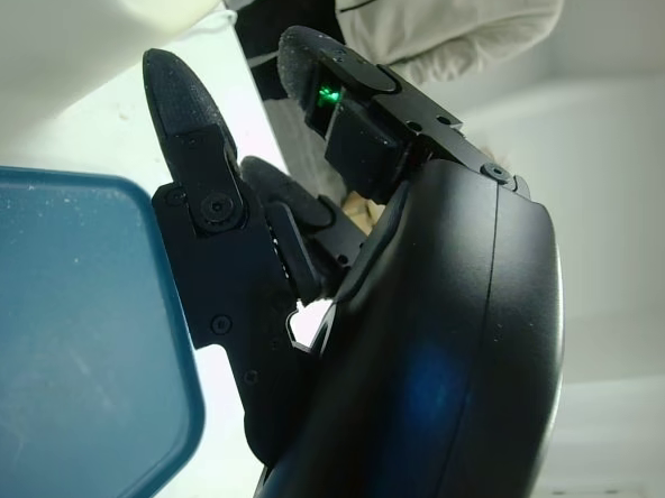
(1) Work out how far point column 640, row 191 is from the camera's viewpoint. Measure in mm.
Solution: 2848 millimetres
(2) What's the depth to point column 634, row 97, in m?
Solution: 2.750 metres
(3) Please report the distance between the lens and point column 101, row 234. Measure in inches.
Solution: 10.8 inches
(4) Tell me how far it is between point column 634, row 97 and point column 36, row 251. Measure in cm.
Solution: 389.2 centimetres
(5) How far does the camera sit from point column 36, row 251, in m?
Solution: 0.228 metres
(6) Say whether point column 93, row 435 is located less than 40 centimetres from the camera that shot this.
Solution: yes
